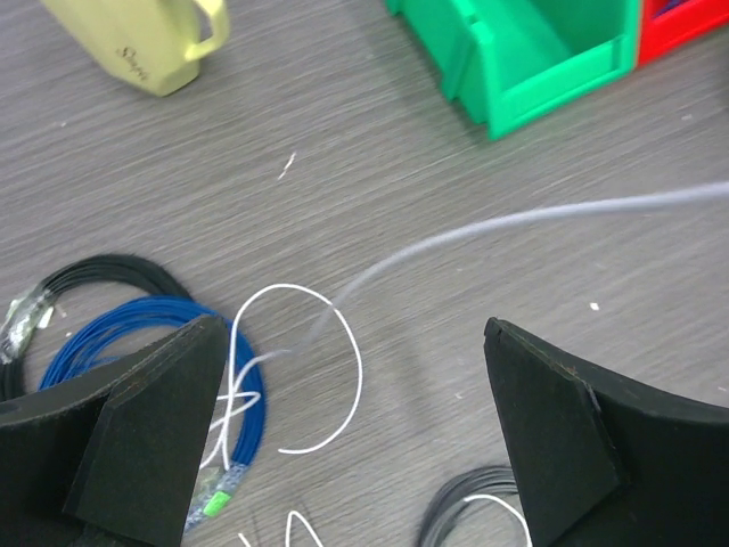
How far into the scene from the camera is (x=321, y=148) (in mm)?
333

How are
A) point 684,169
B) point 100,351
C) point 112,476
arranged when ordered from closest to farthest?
point 112,476 < point 100,351 < point 684,169

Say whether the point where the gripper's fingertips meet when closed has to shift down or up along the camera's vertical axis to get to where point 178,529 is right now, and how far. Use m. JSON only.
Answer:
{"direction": "down", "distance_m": 0.045}

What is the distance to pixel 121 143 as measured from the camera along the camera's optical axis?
332 mm

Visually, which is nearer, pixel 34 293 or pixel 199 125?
pixel 34 293

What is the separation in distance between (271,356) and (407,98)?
217 millimetres

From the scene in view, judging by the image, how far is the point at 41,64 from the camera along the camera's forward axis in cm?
34.7

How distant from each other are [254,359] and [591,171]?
10.91 inches

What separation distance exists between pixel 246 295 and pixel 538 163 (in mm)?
233

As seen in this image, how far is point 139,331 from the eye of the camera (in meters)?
0.30

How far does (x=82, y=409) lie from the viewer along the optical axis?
0.241 ft

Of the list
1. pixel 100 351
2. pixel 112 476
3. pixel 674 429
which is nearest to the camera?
pixel 674 429

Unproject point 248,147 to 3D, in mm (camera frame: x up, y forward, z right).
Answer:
(96, 333, -87)

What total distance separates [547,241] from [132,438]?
29.5 centimetres

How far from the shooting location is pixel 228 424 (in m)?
0.29

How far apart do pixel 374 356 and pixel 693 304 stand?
0.23 metres

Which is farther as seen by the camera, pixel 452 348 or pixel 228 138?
pixel 228 138

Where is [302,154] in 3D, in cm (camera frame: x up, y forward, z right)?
(9.0, 33.2, -4.7)

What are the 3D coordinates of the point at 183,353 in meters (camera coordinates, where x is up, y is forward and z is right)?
(-0.020, 0.113, -0.046)

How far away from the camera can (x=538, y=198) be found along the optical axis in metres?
0.33

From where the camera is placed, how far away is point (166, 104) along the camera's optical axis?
34.0 cm

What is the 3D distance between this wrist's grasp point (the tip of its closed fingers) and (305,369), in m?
0.16

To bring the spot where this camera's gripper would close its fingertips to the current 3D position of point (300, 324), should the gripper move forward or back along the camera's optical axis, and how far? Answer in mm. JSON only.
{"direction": "forward", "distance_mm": 154}

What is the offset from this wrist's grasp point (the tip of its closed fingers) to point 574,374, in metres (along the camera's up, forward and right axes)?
(-0.003, -0.055, 0.048)

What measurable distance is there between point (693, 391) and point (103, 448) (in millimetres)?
345

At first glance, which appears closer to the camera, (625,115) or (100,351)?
(100,351)

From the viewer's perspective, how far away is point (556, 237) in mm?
318
